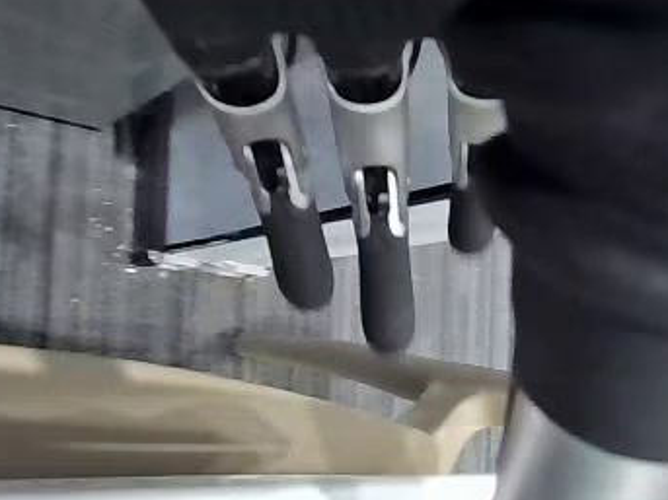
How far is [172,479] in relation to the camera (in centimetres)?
11.7

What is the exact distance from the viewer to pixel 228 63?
0.402 feet

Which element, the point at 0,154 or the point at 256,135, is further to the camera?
the point at 0,154

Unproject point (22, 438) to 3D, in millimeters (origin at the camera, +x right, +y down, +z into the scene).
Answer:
(-69, 43, 145)

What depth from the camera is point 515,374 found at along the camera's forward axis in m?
0.072

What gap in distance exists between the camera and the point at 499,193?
0.060m

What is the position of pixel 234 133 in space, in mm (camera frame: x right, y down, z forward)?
(-21, -25, 142)

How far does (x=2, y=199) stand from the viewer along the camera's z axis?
61.5cm

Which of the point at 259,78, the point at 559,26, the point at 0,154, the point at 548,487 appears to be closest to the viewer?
the point at 559,26

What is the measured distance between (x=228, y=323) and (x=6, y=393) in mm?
572

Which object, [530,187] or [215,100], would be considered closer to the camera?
[530,187]

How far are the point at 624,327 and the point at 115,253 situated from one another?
65.1 cm

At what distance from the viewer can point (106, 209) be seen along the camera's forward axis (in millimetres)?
659

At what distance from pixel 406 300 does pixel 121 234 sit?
543mm

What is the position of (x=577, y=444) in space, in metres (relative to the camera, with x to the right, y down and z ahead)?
(0.030, 0.025, 0.067)

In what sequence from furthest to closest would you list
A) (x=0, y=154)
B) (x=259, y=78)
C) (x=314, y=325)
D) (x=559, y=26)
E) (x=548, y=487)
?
(x=314, y=325) > (x=0, y=154) > (x=259, y=78) > (x=548, y=487) > (x=559, y=26)

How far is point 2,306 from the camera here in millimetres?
601

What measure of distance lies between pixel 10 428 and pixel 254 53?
3.90 inches

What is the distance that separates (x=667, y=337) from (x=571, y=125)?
2.4cm

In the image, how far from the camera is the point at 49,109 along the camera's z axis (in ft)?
2.033

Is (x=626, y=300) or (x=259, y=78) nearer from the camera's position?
(x=626, y=300)

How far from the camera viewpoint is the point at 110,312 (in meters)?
0.649

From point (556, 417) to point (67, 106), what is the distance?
2.040ft
